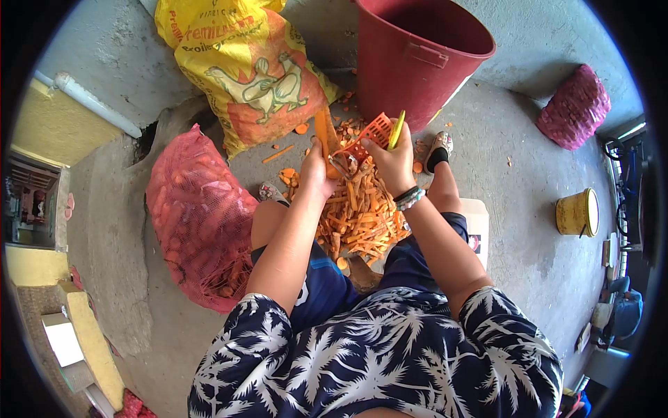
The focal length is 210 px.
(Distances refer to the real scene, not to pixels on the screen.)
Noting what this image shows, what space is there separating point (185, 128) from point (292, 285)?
44.04 inches

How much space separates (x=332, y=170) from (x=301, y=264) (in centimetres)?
16.4

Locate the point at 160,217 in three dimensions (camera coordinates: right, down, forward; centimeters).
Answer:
(-57.8, 1.7, 55.6)

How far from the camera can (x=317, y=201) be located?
0.350 meters

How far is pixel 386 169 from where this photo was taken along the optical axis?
1.006 feet

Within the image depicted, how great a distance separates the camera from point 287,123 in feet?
2.469

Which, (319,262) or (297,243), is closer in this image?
(297,243)

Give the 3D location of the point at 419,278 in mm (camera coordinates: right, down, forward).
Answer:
(186, 139, 407)

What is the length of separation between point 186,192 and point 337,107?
27.86 inches

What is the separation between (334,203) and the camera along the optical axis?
78.8 centimetres

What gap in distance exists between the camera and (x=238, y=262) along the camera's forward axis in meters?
0.643

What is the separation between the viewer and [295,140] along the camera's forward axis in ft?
2.874

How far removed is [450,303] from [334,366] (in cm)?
22.6

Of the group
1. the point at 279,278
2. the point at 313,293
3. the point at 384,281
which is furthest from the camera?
the point at 384,281

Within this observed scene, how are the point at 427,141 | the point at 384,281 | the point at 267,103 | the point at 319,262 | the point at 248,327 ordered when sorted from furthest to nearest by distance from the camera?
the point at 427,141
the point at 267,103
the point at 384,281
the point at 319,262
the point at 248,327

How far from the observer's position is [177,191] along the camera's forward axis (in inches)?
22.04

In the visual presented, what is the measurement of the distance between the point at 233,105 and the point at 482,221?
1062mm

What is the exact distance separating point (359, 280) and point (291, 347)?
1.141 ft

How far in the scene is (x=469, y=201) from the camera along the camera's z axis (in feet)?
2.427

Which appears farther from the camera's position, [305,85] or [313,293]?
[305,85]

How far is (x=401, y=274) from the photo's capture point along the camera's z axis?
449mm

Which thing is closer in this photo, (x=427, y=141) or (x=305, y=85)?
(x=305, y=85)

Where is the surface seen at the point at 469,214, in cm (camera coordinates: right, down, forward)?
(55.6, 0.8, 73.0)
